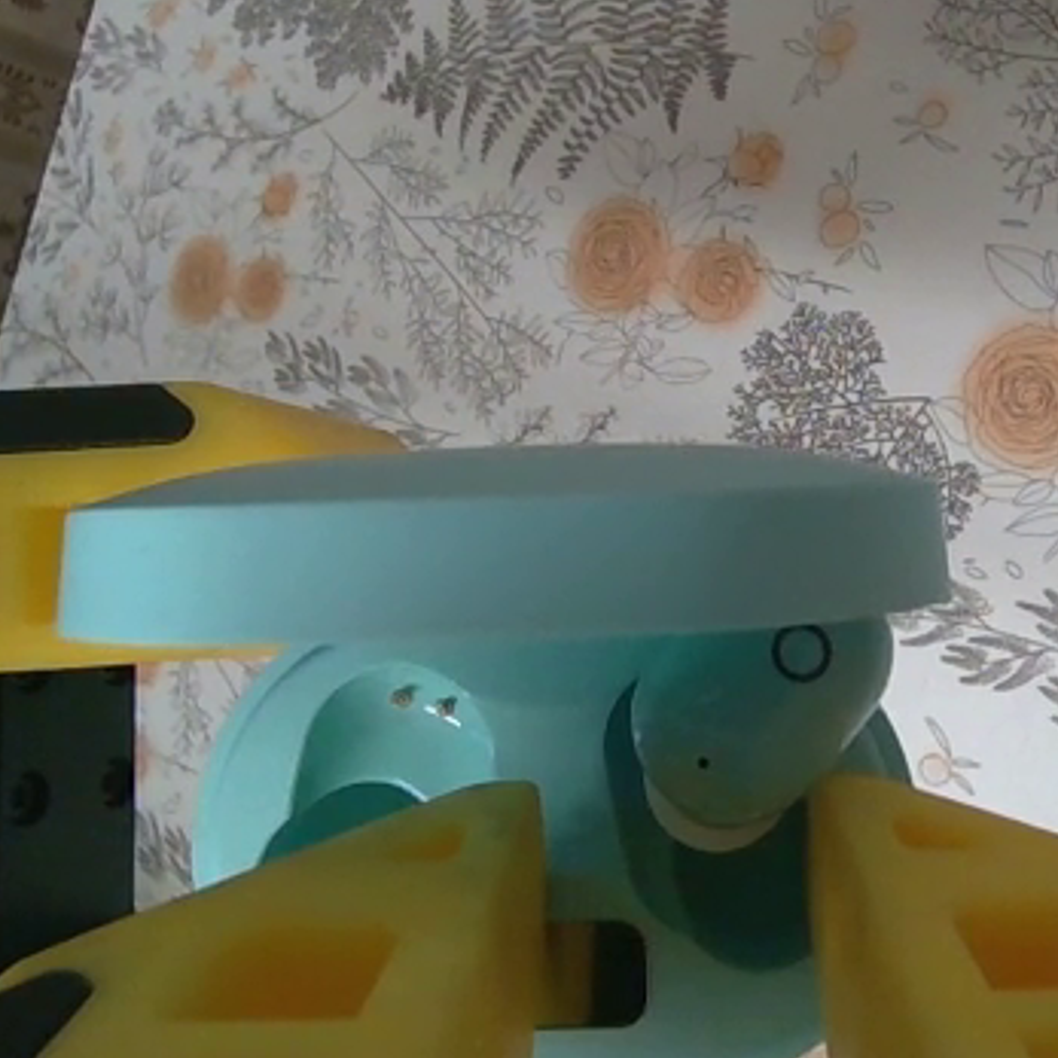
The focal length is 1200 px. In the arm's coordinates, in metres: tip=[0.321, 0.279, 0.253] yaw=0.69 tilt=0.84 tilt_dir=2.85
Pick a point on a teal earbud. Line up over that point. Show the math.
Teal earbud: pixel (733, 763)
Where the gripper would land: (679, 833)
Error right in the image ~ 0.007 m
Error up in the image ~ 0.006 m
Image right, in the arm's axes = (cos(yaw), sin(yaw)) = (cos(0.69), sin(0.69)) = (0.771, 0.637)
Image up, in the arm's axes = (-sin(yaw), cos(yaw)) = (-0.637, 0.771)
Move = error right * image right + error up * image up = 0.007 * (0.771, 0.637) + 0.006 * (-0.637, 0.771) = (0.002, 0.009) m
Target = tip + move = (0.321, 0.279) + (0.002, 0.009) = (0.323, 0.288) m
Length of the move = sqrt(0.002**2 + 0.009**2) = 0.009 m
Lined up before the move (within 0.02 m)? 0.009 < 0.02, so yes
